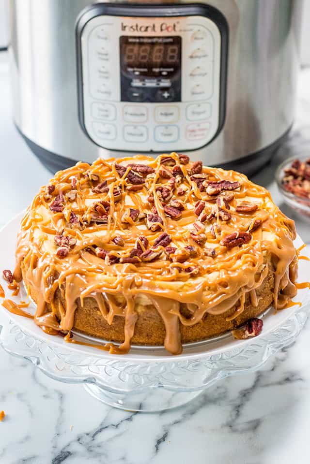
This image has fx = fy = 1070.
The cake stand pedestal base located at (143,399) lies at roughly 81.7 cm from the camera.
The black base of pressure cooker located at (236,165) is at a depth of 101.3 cm.
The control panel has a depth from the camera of 94.1 cm.
